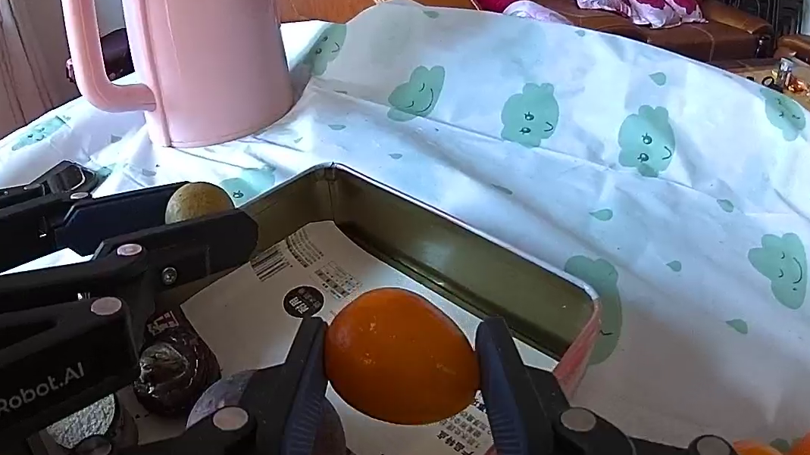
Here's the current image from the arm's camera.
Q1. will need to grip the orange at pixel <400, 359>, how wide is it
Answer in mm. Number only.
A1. 39

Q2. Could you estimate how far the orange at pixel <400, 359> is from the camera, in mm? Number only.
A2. 105

